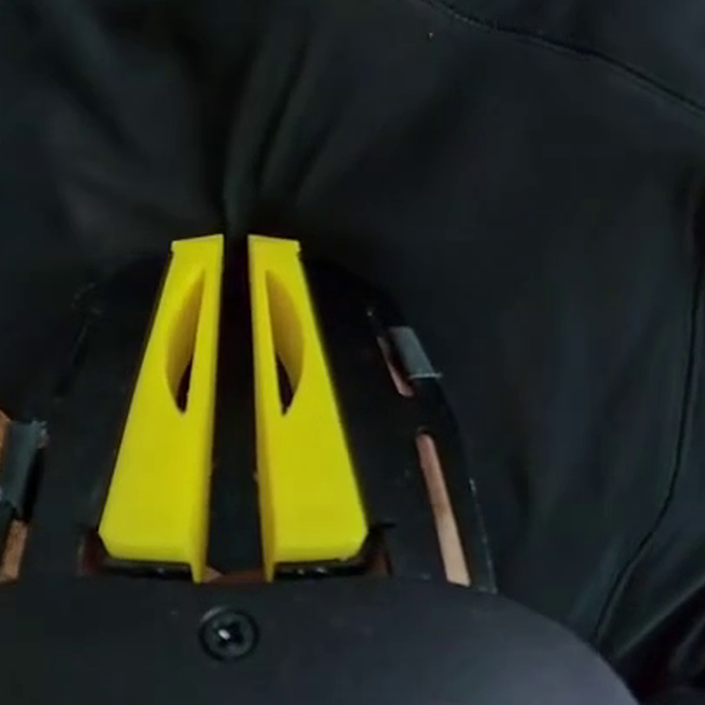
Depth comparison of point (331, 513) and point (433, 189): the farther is point (433, 189).
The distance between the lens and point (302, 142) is 15.3 cm.
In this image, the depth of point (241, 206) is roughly 15.9 cm.
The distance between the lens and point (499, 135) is 14.6 cm.
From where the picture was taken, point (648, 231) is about 14.3 cm away.
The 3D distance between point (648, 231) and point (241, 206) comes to 13.8 cm.
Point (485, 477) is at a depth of 15.8 cm.
